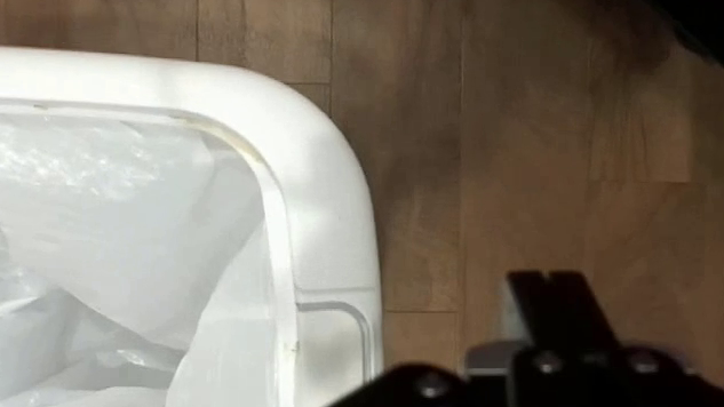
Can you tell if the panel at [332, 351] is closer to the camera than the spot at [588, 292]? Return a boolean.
false

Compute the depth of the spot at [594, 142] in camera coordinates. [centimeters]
Estimated at 99.7 cm.

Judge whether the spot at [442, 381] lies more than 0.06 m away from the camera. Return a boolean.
true

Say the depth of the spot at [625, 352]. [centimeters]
Somewhere near 13.1 cm.

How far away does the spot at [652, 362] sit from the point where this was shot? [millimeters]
Approximately 126 mm.

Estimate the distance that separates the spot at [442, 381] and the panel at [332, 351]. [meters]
Roughly 0.274 m in a straight line.

